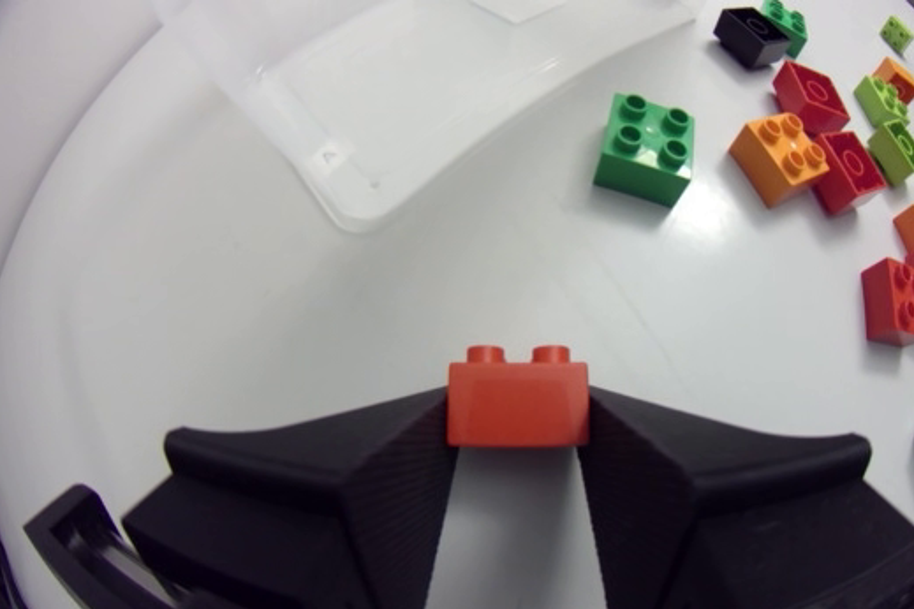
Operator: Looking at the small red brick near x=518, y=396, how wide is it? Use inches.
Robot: Measured across, the small red brick near x=518, y=396 comes to 0.7 in.
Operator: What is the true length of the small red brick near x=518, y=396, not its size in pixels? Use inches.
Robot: The real-world length of the small red brick near x=518, y=396 comes to approximately 1.2 in.
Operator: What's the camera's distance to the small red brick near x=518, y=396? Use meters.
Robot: The small red brick near x=518, y=396 lies at roughly 0.085 m from the camera.
